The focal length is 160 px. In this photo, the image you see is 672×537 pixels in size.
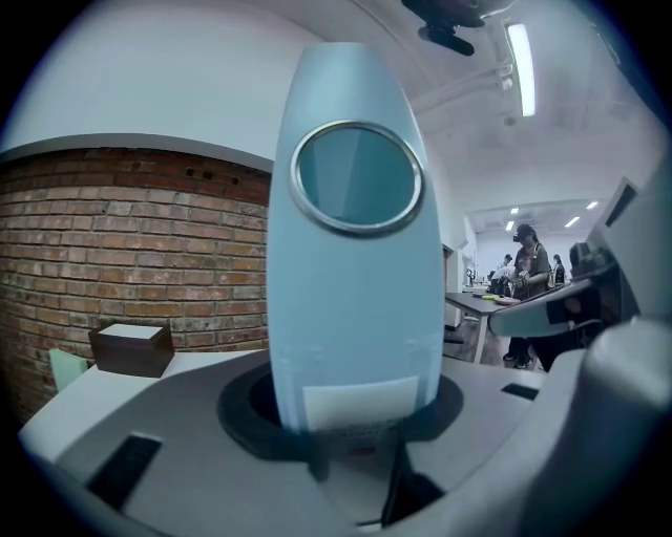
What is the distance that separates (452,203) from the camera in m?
2.42

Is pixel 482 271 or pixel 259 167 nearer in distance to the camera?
pixel 259 167

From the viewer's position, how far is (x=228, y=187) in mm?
520

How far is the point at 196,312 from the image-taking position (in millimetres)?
446

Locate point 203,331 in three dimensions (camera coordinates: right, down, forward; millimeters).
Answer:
(-504, 239, 454)

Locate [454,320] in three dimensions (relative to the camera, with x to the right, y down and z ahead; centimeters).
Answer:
(199.1, 92.8, 234.5)

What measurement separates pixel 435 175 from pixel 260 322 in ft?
8.48

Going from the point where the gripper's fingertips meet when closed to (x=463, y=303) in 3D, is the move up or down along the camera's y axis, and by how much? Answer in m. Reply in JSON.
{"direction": "down", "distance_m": 0.267}

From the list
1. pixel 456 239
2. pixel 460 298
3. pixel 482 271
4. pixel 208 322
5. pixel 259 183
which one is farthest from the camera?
pixel 482 271

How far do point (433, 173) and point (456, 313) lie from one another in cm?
227.8

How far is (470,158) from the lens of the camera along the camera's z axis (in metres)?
2.08

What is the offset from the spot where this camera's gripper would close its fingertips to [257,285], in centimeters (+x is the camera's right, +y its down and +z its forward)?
(-34.4, 2.2, 49.3)

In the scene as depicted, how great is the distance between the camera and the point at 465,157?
2.10 meters

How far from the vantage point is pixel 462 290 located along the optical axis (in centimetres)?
274.1

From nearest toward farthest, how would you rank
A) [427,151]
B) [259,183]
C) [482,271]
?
[259,183], [427,151], [482,271]

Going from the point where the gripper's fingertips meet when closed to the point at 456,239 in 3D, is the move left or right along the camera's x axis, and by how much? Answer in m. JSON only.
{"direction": "right", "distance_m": 1.983}

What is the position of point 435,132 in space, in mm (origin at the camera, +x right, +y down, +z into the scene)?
(1396, -1983, 1693)

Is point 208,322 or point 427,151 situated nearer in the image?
point 208,322

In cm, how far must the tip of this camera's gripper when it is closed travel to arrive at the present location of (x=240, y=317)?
61.2

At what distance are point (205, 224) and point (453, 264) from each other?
3107 mm

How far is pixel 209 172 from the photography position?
46.4cm

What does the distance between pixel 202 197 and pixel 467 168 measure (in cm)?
367.8

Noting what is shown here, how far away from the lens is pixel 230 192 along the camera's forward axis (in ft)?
1.73

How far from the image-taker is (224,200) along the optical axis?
0.51 m

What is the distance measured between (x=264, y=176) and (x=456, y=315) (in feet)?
10.42

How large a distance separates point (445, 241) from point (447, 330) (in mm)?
1582

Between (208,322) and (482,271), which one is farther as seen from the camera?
(482,271)
